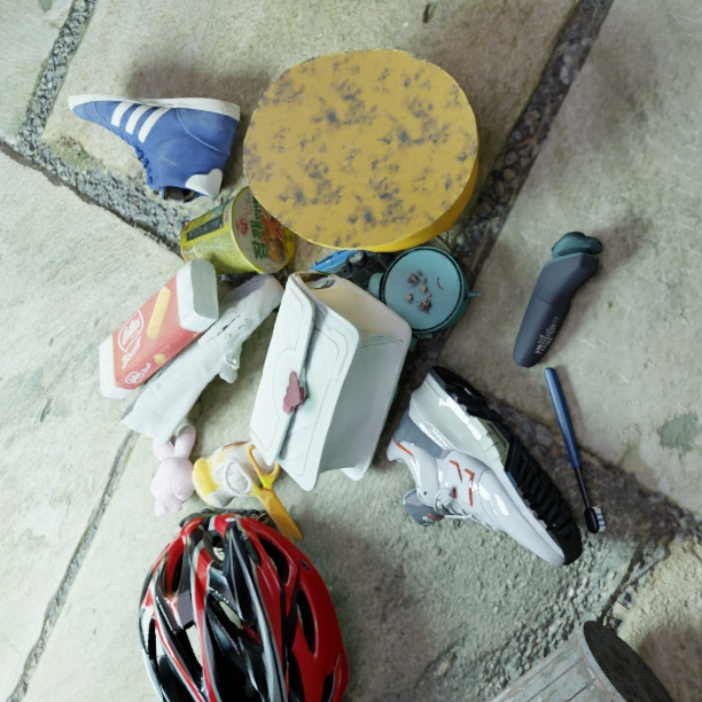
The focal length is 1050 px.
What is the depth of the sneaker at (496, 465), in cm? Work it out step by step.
Edges: (417, 388), (568, 565)
True size across the line of sight ≈ 23.0 cm
Apparent size = √((568 − 417)² + (565 − 388)²) = 233 px
Distance from the camera = focal length × true size ÷ apparent size = 1050 × 23.0 ÷ 233 = 103.6 cm
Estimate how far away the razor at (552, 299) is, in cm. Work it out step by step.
Edges: (588, 235), (520, 366)
True size across the line of sight ≈ 14.4 cm
Apparent size = √((588 − 520)² + (366 − 235)²) = 148 px
Distance from the camera = focal length × true size ÷ apparent size = 1050 × 14.4 ÷ 148 = 102.2 cm
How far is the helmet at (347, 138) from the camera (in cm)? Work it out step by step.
Edges: (243, 149), (479, 149)
True size across the line of sight ≈ 24.2 cm
Apparent size = 479 − 243 = 236 px
Distance from the camera = focal length × true size ÷ apparent size = 1050 × 24.2 ÷ 236 = 107.7 cm
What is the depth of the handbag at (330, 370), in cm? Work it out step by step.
Edges: (355, 284), (300, 486)
True size across the line of sight ≈ 21.9 cm
Apparent size = √((355 − 300)² + (486 − 284)²) = 209 px
Distance from the camera = focal length × true size ÷ apparent size = 1050 × 21.9 ÷ 209 = 110.0 cm
